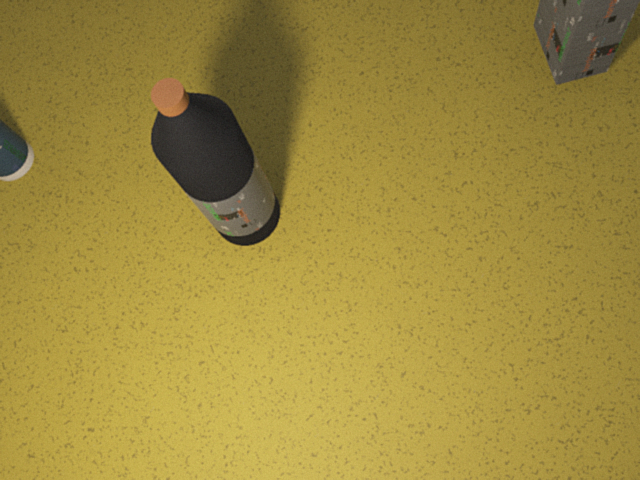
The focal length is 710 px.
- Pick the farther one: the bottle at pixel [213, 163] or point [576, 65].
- Point [576, 65] is the more distant one.
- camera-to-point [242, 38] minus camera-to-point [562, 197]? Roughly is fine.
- Point [242, 38] is farther by 5 inches.
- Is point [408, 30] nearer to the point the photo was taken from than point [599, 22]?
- no
